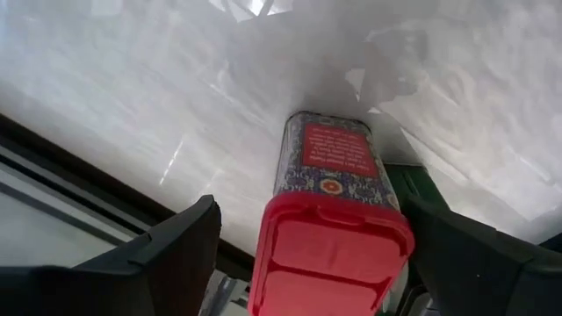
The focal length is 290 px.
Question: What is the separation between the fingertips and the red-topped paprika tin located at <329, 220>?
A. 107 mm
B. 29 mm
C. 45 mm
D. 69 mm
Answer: B

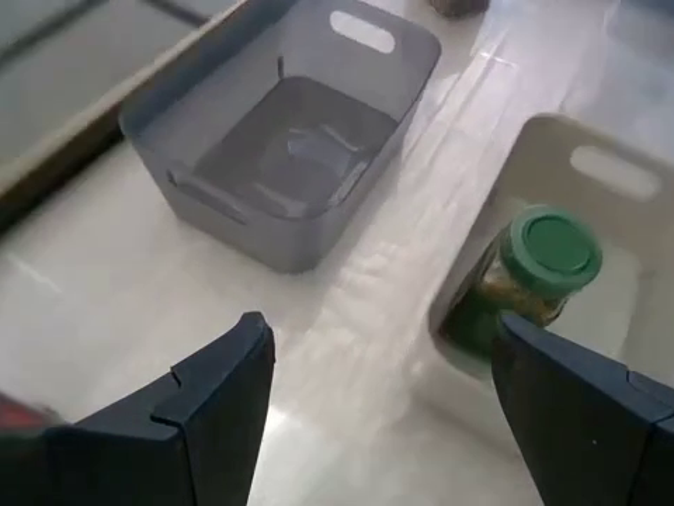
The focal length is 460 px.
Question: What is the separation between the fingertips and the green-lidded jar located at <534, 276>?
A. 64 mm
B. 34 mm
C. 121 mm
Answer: C

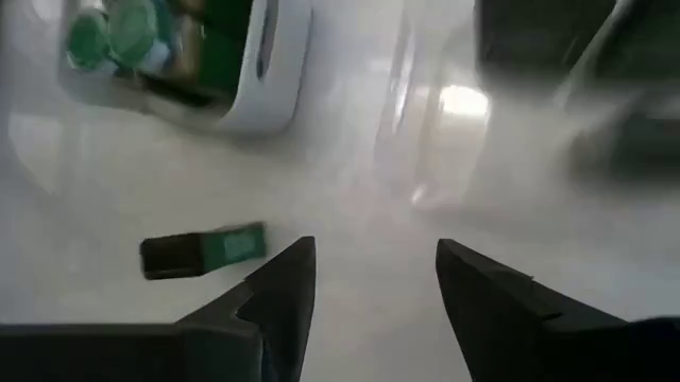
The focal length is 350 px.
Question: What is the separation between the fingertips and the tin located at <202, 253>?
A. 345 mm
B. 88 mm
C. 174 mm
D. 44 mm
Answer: C

